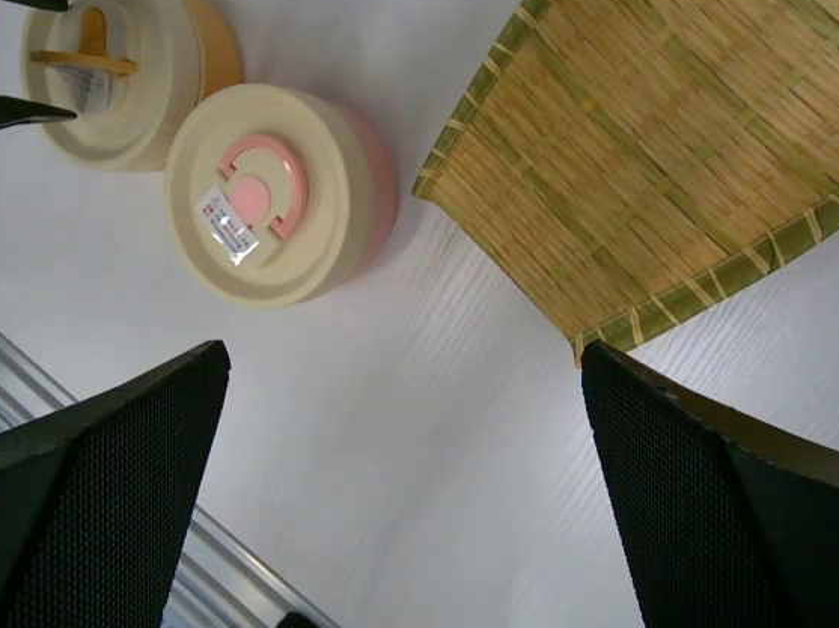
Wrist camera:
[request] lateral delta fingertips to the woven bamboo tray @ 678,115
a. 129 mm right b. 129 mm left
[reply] a.
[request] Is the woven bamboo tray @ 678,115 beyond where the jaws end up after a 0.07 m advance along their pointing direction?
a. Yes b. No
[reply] a.
